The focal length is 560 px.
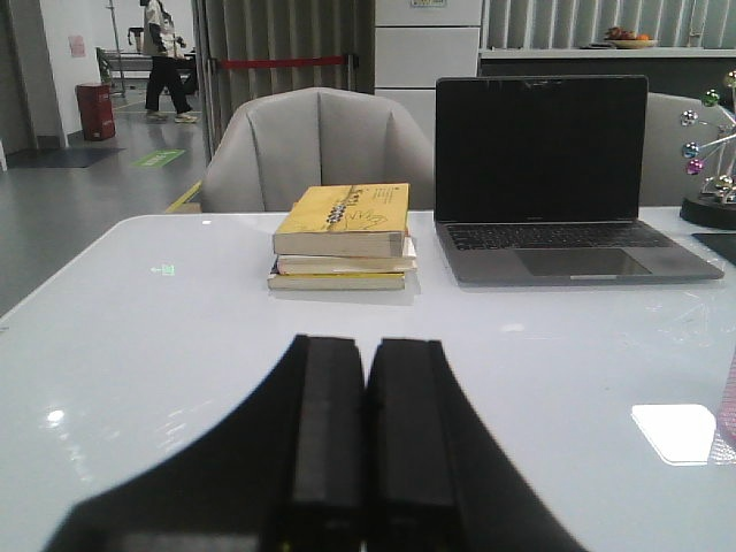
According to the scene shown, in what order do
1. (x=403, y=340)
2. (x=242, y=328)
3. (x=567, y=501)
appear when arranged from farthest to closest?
(x=242, y=328) → (x=567, y=501) → (x=403, y=340)

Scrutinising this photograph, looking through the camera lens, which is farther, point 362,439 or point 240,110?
point 240,110

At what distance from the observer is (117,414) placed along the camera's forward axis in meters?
0.427

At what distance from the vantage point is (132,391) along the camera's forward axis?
0.454 m

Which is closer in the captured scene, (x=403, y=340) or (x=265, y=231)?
(x=403, y=340)

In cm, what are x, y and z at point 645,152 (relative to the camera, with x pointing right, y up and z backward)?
(54.6, 19.3, -112.2)

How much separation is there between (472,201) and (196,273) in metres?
0.399

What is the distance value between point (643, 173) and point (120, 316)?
98.5cm

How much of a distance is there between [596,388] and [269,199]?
0.820 meters

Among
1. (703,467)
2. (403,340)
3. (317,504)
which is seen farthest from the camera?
(703,467)

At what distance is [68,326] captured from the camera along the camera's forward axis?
0.559m

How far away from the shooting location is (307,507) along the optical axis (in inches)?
2.79

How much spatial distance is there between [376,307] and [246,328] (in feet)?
0.442

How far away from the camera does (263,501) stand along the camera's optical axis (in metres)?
0.066

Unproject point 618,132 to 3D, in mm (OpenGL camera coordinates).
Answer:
(355, 168, -811)

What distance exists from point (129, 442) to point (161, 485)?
37.3 cm

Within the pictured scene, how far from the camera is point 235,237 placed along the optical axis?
801mm

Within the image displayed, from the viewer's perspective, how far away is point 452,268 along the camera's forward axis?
0.669 metres

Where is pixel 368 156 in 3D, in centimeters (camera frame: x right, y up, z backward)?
(-0.1, 19.3, -116.7)

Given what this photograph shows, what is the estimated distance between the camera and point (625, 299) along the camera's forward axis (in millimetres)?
604

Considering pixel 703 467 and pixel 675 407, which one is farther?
pixel 675 407

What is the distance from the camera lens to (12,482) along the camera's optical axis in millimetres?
362

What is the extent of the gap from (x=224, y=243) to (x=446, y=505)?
742mm
